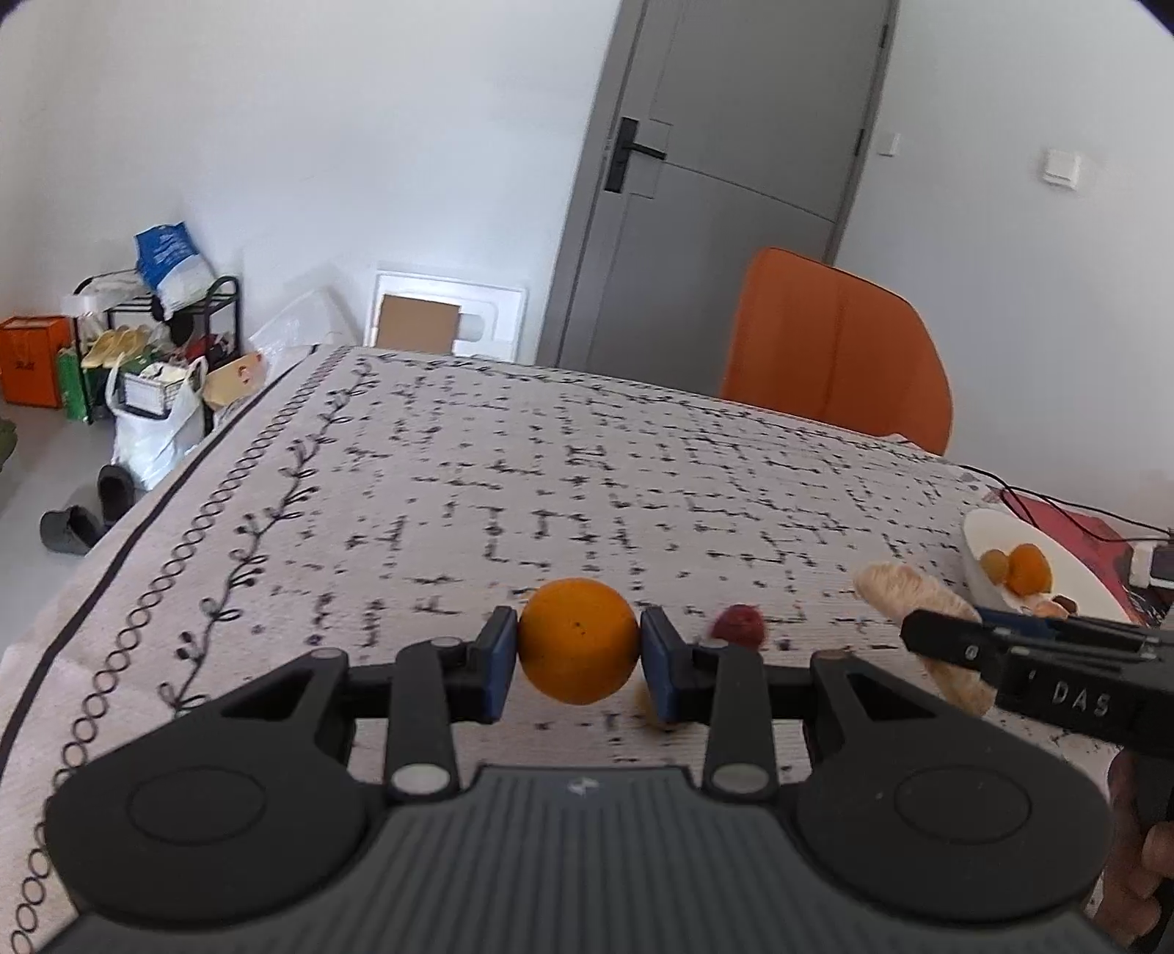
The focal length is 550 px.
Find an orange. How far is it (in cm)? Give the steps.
Location: (577, 627)
Opposite edges: (578, 578), (578, 704)
Size in the image = 704 - 578 = 126 px
Actual size ~ 3.2 cm
Distance = focal length * actual size / size in the image = 550 * 3.2 / 126 = 14.0 cm
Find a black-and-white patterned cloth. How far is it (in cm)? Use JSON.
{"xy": [385, 498], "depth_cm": 26.4}
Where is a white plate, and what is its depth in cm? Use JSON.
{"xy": [984, 528], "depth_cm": 33.5}
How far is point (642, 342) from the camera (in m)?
1.697
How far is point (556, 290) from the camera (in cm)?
158.5
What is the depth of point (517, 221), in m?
1.469
